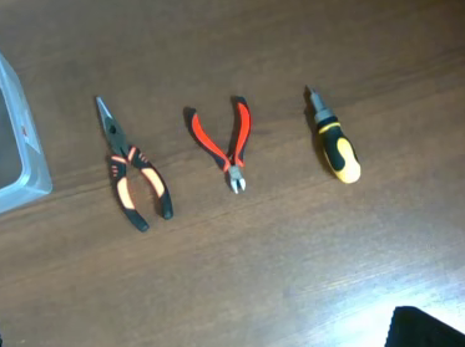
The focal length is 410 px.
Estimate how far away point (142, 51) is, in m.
0.50
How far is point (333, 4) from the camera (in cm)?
51.2
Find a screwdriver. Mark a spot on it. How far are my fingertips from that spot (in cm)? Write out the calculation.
Where the fingertips would meet: pixel (191, 326), depth: about 9.5 cm
Screwdriver: pixel (338, 148), depth: about 44.6 cm
Forward = object depth - fingertip depth = 44.6 - 9.5 = 35.1 cm
Right of the fingertips: about 16.2 cm
Down from the fingertips: about -6.7 cm
Total distance = sqrt(forward^2 + right^2 + down^2) = sqrt(35.1^2 + 16.2^2 + (-6.7)^2) = 39.2 cm
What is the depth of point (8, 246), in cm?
45.4
